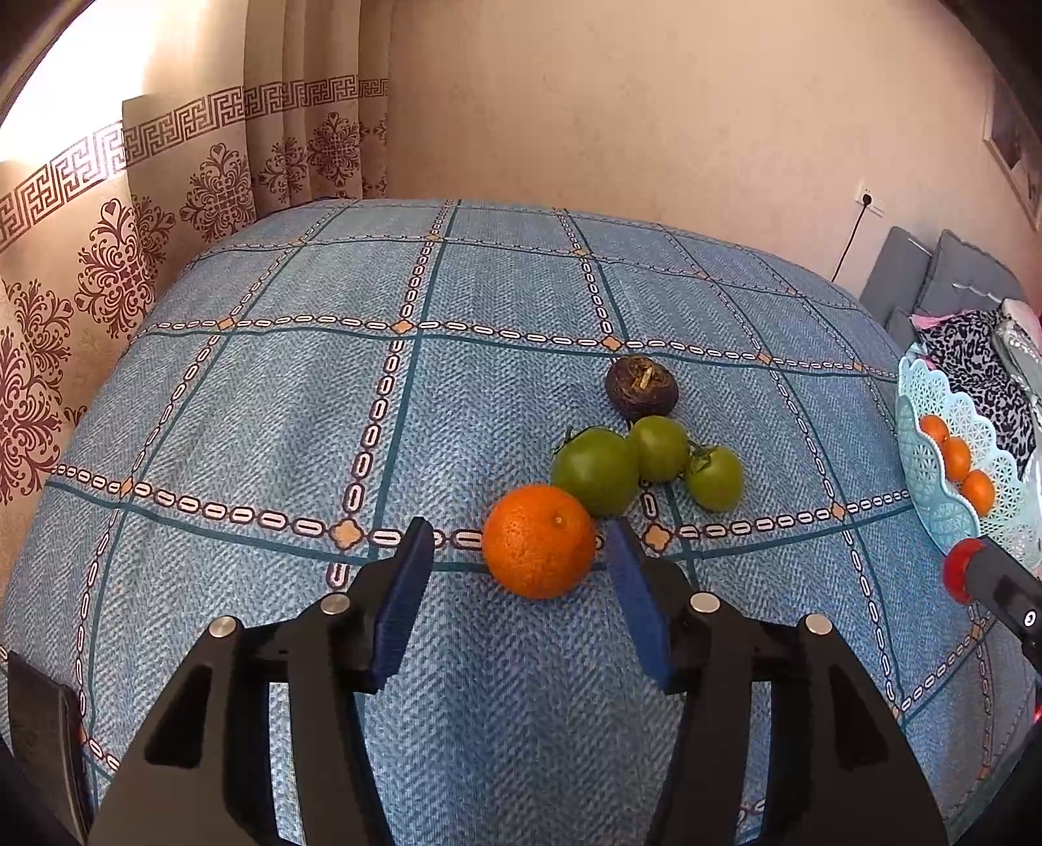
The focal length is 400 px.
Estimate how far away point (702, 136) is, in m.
0.785
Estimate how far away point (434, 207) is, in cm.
38.1
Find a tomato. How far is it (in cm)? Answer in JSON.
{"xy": [660, 438], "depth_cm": 16.3}
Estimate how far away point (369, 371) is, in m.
0.197
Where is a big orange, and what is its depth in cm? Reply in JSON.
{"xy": [540, 535], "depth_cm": 12.2}
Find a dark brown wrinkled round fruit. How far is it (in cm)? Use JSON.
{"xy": [642, 389], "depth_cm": 18.8}
